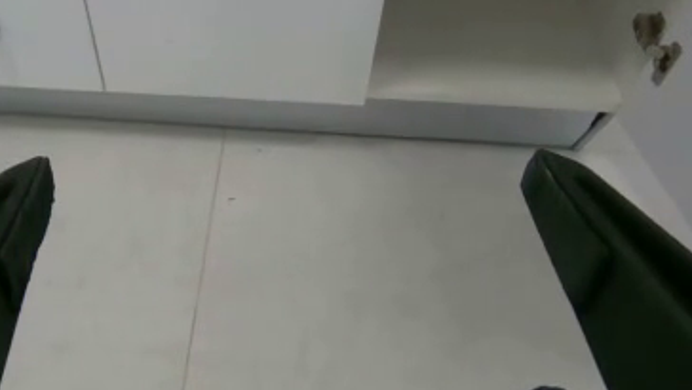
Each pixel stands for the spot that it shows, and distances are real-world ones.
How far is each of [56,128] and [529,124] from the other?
0.72 m

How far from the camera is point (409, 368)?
0.74 metres

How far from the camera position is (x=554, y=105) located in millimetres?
889

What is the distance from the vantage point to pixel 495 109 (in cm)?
94.9

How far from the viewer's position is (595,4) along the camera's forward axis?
0.98m

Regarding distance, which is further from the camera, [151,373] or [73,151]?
[73,151]

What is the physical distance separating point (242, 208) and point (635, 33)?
571 millimetres

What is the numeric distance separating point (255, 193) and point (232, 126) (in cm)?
14.0

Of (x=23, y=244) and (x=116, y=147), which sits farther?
(x=116, y=147)

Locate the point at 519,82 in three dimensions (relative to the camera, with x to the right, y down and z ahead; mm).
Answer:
(235, -153, 906)

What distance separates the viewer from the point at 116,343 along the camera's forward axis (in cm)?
70.3

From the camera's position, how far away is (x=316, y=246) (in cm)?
83.5

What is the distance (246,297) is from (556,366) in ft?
1.23

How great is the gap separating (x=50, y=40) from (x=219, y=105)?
257 mm

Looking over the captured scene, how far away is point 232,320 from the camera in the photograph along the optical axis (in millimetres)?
745

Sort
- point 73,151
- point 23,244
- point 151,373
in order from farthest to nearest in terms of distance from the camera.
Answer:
1. point 73,151
2. point 151,373
3. point 23,244

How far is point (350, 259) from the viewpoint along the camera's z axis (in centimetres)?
82.8

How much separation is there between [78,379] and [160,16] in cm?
45.2

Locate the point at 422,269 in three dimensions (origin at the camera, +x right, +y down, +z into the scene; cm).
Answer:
(9.7, 9.8, 83.2)

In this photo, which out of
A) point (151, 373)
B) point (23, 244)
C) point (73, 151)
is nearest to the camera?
point (23, 244)

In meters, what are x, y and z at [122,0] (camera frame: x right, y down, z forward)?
(-0.276, -0.240, 0.742)

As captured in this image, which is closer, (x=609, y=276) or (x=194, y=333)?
(x=609, y=276)

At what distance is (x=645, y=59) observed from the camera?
870 millimetres
